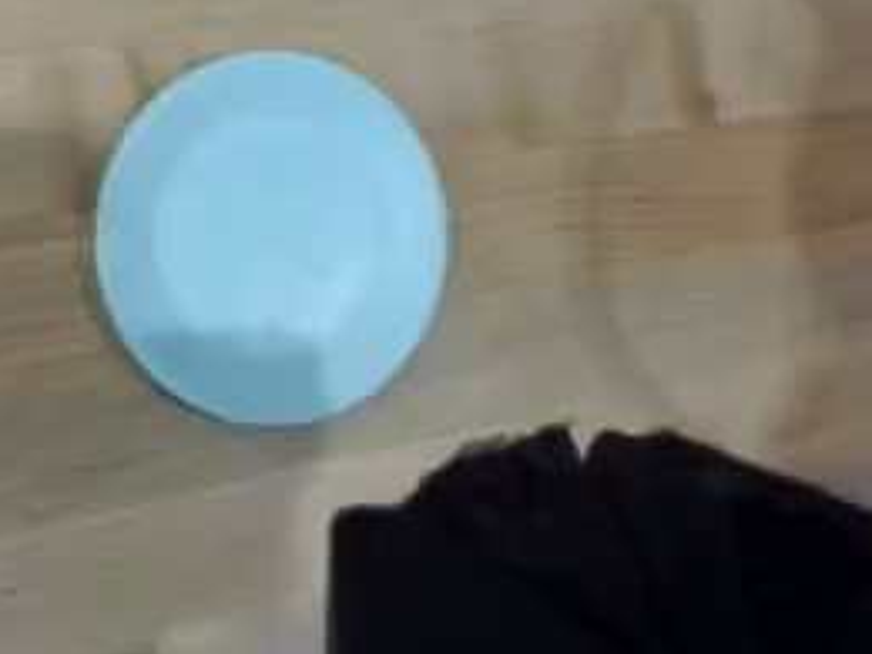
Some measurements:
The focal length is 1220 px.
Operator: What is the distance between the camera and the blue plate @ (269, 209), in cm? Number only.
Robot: 37.8
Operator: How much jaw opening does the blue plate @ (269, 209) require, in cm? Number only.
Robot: 11.2
